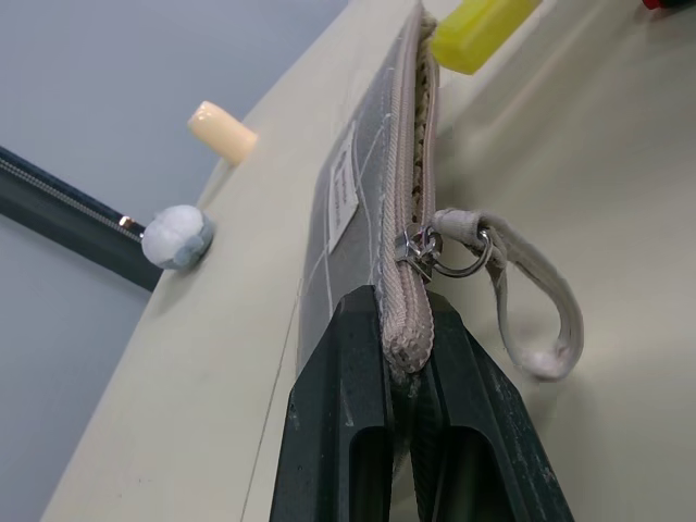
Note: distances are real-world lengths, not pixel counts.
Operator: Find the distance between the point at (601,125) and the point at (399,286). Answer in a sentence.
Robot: I'd say 11.8 cm.
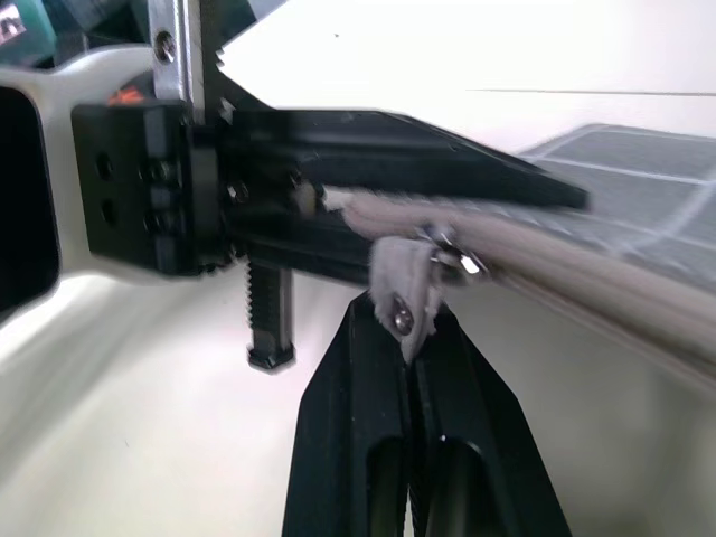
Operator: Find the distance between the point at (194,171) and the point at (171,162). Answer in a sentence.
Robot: I'd say 0.5 cm.
